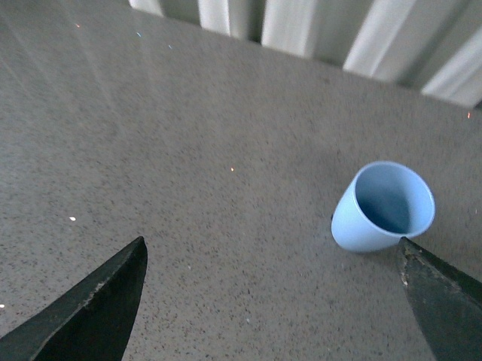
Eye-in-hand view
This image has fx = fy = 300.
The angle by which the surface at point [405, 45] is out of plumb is 5 degrees.
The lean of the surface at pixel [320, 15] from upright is 3 degrees.
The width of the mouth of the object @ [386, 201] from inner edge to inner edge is 75 millimetres.
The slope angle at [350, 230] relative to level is 83 degrees.
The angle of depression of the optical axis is 60 degrees.
